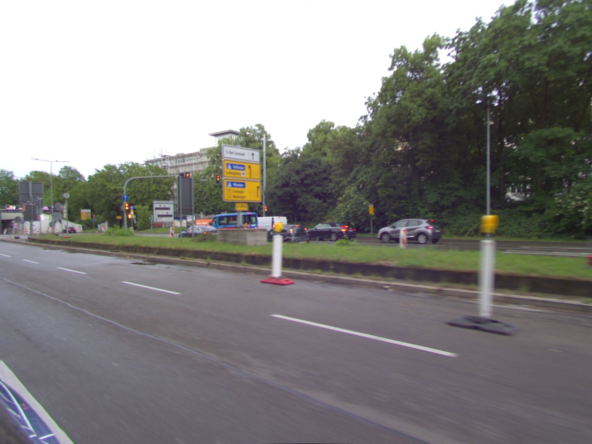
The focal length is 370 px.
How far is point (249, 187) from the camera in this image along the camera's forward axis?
57.2 feet

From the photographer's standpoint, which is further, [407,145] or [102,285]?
[407,145]

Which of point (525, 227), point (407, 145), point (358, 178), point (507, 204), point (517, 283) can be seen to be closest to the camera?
point (517, 283)

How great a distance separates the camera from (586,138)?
994 inches

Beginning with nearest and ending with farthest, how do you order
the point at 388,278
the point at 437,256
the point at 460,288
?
1. the point at 460,288
2. the point at 388,278
3. the point at 437,256

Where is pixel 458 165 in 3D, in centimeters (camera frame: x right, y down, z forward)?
(1652, -560, 3678)

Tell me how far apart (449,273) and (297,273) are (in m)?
4.48

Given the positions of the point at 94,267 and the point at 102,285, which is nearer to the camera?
the point at 102,285

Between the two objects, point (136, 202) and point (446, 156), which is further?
point (136, 202)

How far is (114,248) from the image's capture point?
70.9ft

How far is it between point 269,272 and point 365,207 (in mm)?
22752

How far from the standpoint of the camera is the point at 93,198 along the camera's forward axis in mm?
80191

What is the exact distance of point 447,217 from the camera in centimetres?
3080

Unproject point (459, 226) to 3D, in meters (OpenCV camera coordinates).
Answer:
(13.05, 0.33, 28.95)

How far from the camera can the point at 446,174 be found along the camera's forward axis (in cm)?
2968

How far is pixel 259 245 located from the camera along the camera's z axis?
1658 cm

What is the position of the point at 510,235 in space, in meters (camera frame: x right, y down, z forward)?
(15.22, 0.91, 25.59)

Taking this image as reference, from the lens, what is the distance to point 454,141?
117 ft

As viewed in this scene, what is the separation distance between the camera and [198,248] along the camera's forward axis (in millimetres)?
16868

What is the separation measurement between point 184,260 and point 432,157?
21351mm

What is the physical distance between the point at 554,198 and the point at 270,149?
4958cm

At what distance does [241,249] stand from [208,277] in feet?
11.2

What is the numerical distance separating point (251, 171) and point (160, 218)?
156 ft
